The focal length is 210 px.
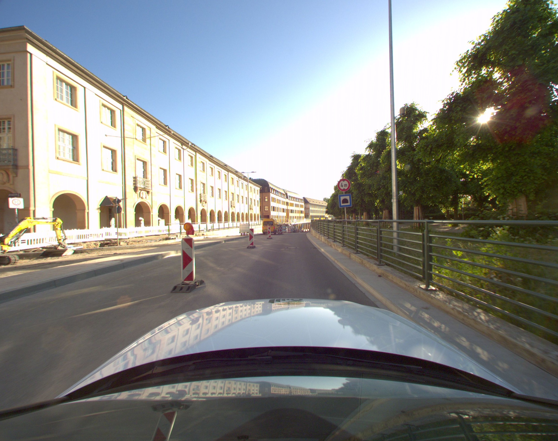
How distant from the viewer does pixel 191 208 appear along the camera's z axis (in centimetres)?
3308

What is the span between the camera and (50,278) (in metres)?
5.26

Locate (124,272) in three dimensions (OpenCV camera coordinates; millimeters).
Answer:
(-4791, 1596, 6308)

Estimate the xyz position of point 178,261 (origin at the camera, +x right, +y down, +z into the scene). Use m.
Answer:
(-4.12, 1.63, 8.22)

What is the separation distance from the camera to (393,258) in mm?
6042

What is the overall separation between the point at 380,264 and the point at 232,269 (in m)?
4.50

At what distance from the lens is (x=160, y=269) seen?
685cm

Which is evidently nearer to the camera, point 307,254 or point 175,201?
point 307,254

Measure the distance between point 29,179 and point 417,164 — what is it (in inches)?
1004

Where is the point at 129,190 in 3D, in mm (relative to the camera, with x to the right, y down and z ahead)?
(-15059, -2805, 20487)

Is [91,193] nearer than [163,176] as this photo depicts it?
Yes

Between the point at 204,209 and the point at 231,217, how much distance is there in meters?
19.9

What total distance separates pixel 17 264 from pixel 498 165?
21.5 metres

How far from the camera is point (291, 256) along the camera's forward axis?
9.32 metres

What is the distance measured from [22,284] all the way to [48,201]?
44.4ft

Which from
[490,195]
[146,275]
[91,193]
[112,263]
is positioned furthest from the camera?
[91,193]

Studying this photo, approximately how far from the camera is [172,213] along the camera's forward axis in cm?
2760

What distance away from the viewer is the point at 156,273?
6325mm

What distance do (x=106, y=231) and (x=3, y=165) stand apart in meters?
6.95

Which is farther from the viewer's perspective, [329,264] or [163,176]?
[163,176]

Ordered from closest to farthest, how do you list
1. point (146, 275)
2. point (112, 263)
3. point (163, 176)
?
point (146, 275) < point (112, 263) < point (163, 176)

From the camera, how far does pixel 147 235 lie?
22490mm

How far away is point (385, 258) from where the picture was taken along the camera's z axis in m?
6.19
